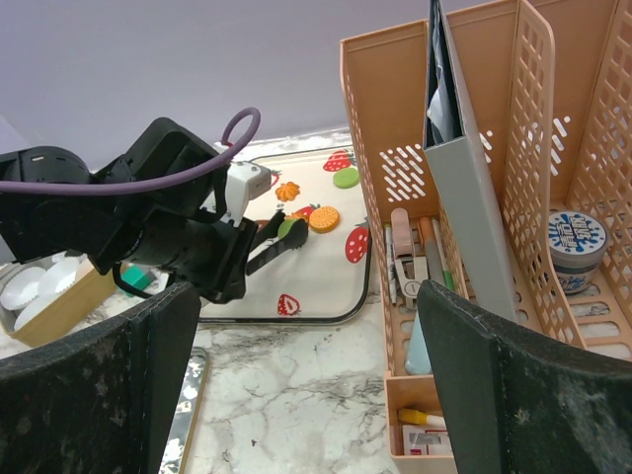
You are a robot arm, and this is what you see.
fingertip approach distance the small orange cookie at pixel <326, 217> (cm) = 32.8
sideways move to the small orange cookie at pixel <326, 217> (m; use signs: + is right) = 0.019
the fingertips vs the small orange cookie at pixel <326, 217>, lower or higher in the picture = lower
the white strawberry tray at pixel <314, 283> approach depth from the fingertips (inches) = 8.5
